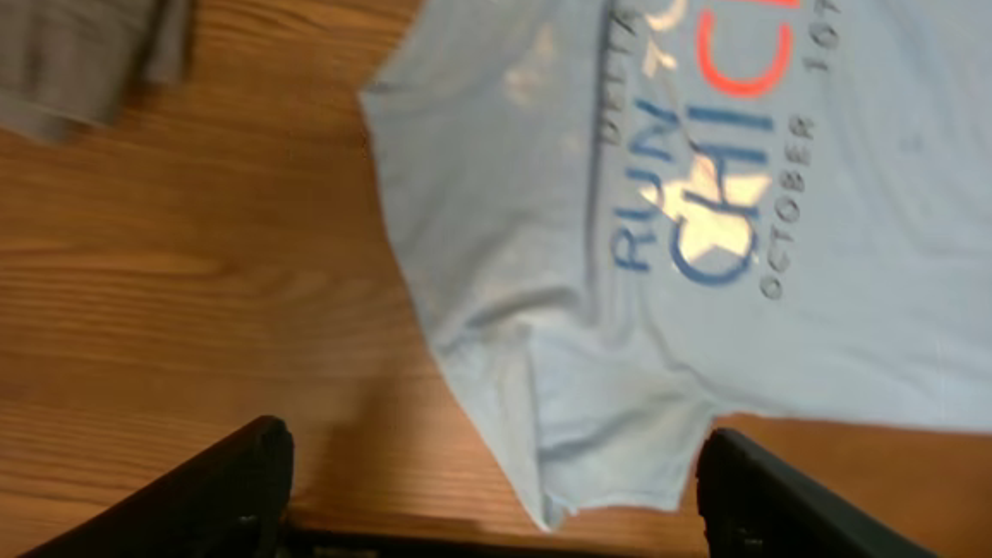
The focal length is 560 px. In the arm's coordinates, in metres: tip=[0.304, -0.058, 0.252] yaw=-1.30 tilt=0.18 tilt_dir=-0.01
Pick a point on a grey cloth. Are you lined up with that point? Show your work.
Grey cloth: pixel (69, 7)
Going straight down, the gripper lands at: (477, 189)
Offset right in the picture ≈ -0.182 m
Offset up in the picture ≈ 0.093 m
Picture right, in the arm's axes = (cos(yaw), sin(yaw)) = (cos(-1.30), sin(-1.30)) = (0.267, -0.964)
Picture up, in the arm's axes = (-sin(yaw), cos(yaw)) = (0.964, 0.267)
Move = offset right · picture right + offset up · picture up = -0.182 · (0.267, -0.964) + 0.093 · (0.964, 0.267) = (0.041, 0.200) m
Target = tip + move = (0.304, -0.058) + (0.041, 0.200) = (0.345, 0.142) m
Distance to move = √(0.041² + 0.200²) = 0.204 m
Lined up (within 0.02 m)? 0.204 ≥ 0.02, so no
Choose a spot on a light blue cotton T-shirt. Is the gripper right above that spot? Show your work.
Light blue cotton T-shirt: pixel (709, 131)
Going straight down, the gripper lands at: (477, 189)
Offset right in the picture ≈ 0.141 m
Offset up in the picture ≈ 0.037 m
Picture right, in the arm's axes = (cos(yaw), sin(yaw)) = (cos(-1.30), sin(-1.30)) = (0.267, -0.964)
Picture up, in the arm's axes = (-sin(yaw), cos(yaw)) = (0.964, 0.267)
Move = offset right · picture right + offset up · picture up = 0.141 · (0.267, -0.964) + 0.037 · (0.964, 0.267) = (0.073, -0.126) m
Target = tip + move = (0.304, -0.058) + (0.073, -0.126) = (0.377, -0.184) m
Distance to move = √(0.073² + (-0.126)²) = 0.146 m
Lined up (within 0.02 m)? 0.146 ≥ 0.02, so no
